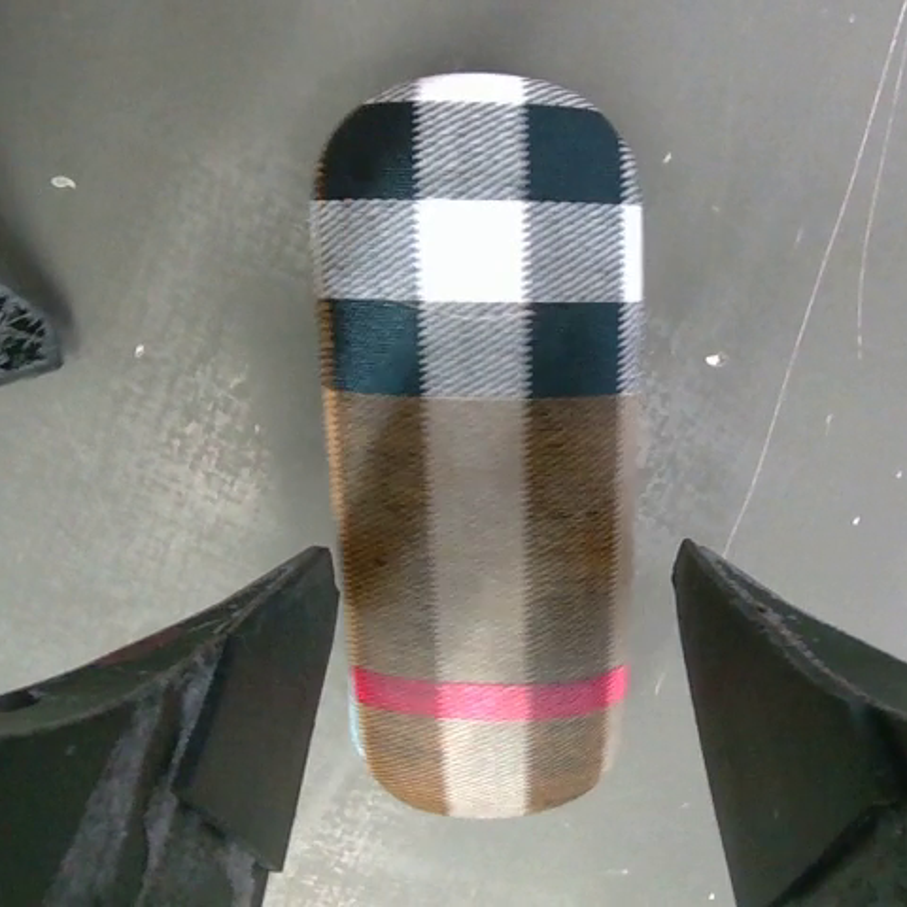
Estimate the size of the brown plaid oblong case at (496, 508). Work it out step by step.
Actual span ≈ 15.0 cm
Opposite edges: (465, 73), (518, 814)
Apparent span = √((518 - 465)² + (814 - 73)²) = 743 px
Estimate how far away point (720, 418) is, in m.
0.184
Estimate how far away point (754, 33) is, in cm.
15.6
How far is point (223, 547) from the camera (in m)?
0.173
